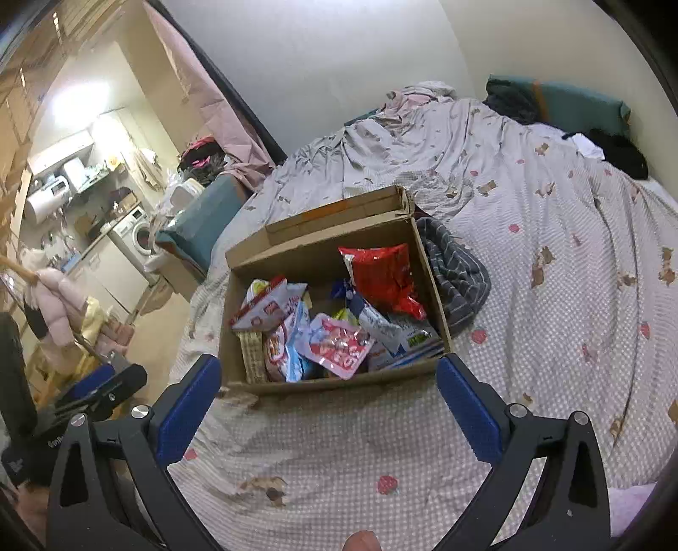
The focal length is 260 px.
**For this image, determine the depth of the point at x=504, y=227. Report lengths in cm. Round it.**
37 cm

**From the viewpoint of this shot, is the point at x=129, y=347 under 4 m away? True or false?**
True

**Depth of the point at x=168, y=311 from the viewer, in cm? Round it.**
184 cm

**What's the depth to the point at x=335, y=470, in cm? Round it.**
24 cm

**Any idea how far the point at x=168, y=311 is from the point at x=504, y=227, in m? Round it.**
2.20 m

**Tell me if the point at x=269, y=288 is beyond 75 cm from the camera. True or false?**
False

